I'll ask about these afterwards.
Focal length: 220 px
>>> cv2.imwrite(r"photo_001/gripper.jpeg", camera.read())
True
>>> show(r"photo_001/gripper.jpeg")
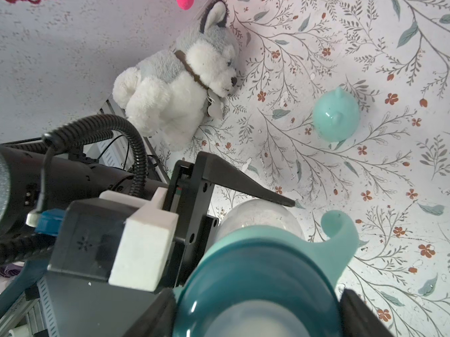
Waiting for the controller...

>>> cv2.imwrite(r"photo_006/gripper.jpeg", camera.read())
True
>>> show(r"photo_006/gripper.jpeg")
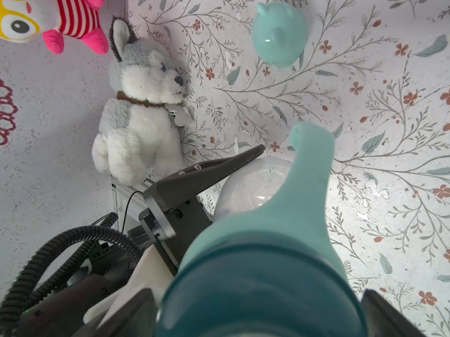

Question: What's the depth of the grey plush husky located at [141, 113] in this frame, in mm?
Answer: 400

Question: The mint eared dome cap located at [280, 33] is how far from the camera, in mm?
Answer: 259

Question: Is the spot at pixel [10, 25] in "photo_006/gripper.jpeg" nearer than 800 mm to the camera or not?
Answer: Yes

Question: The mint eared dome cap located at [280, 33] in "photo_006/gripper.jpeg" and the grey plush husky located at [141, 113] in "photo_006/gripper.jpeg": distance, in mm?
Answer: 252

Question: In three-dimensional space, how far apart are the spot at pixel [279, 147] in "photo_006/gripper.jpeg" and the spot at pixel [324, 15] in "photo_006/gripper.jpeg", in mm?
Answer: 166

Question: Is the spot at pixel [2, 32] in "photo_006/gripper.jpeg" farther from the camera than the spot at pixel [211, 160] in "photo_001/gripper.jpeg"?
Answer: Yes

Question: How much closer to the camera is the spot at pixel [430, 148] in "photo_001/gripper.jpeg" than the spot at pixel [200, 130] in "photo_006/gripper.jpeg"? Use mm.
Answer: 176

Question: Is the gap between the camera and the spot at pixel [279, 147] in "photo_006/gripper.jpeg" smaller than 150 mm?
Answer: No

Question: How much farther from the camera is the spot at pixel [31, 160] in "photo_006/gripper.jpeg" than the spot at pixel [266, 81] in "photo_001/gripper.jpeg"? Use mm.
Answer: 142

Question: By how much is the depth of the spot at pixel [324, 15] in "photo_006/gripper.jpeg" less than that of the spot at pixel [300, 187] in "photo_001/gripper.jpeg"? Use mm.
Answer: 79

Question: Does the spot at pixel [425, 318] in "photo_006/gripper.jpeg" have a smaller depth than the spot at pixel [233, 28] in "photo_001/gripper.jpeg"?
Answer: Yes

